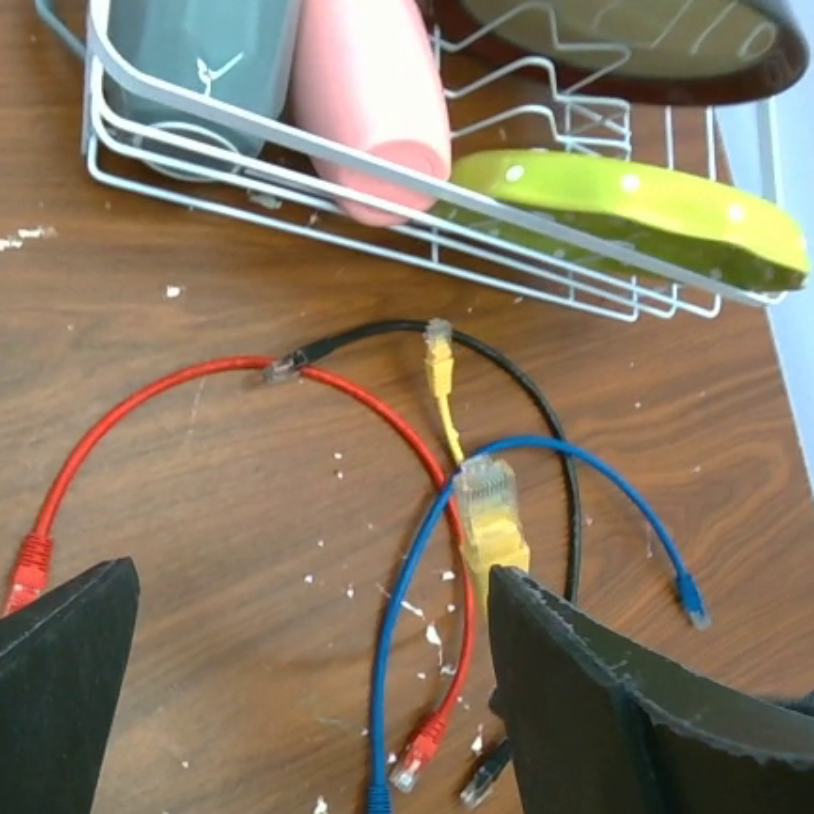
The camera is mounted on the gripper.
(1) Judging by the image, which way, down or up, should the red plug @ (423, 747) go to reach the yellow plug @ (485, 493)?
[A] up [B] down
Solution: A
(2) Tell me if the gripper is on the right or left side of the yellow plug @ (485, 493) as shown in the photo.
[A] right [B] left
Solution: B
(3) Along the horizontal axis, is the red plug @ (423, 747) left of the end effector?
[A] No [B] Yes
Solution: A
(4) Would carrying the red plug @ (423, 747) to the yellow plug @ (485, 493) move it farther from the camera or closer to the camera?
[A] farther [B] closer
Solution: B
